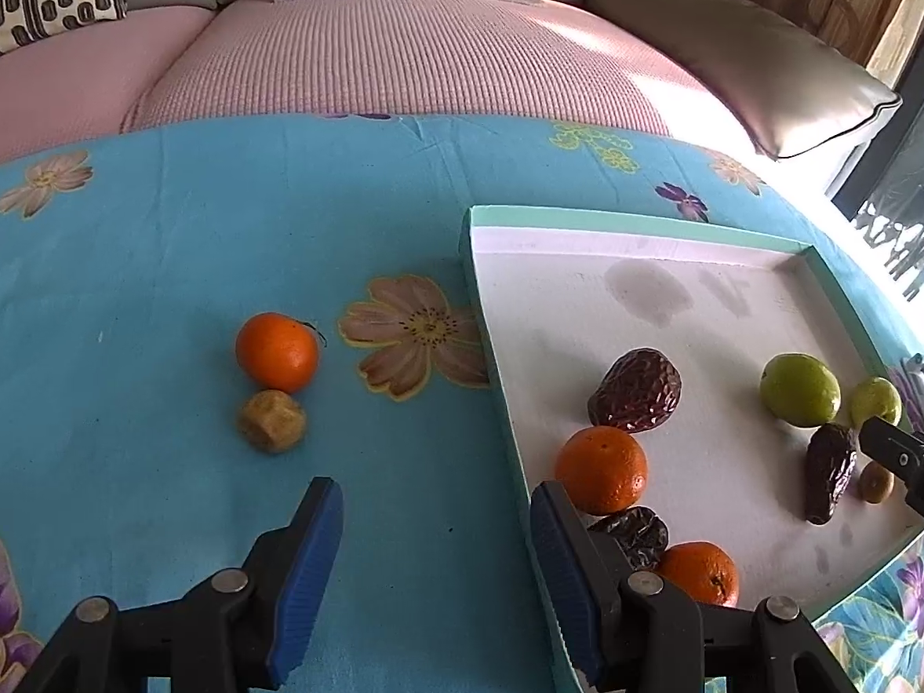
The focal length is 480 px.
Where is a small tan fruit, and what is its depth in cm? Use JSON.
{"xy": [273, 420], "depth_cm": 17.3}
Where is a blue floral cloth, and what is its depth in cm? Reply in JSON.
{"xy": [20, 395], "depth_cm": 17.3}
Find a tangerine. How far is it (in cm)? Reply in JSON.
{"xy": [600, 466], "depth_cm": 16.6}
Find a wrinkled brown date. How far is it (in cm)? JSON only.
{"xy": [831, 459], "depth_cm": 18.4}
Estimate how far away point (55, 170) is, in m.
0.264
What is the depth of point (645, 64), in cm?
49.1
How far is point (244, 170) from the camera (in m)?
0.277
